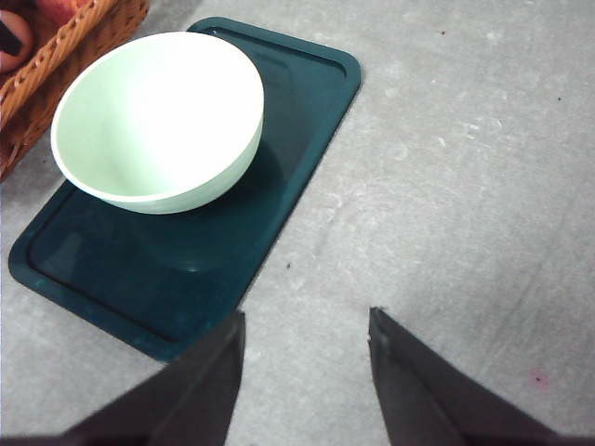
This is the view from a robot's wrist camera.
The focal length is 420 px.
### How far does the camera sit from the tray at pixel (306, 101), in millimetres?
About 331mm.

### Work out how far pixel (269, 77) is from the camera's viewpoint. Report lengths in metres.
About 0.346m.

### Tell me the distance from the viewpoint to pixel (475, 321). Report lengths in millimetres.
About 252mm.

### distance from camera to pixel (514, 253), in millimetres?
About 268mm.

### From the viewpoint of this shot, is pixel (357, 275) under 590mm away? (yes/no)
Yes.

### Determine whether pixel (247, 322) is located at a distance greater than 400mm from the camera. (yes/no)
No.

